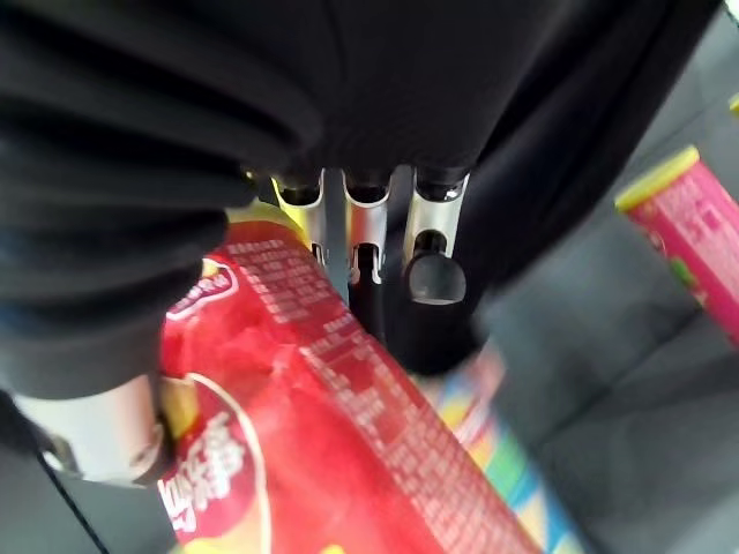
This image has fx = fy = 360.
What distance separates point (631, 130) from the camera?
Approx. 21.8 centimetres

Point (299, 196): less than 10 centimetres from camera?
No

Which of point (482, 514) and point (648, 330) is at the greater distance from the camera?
Point (648, 330)

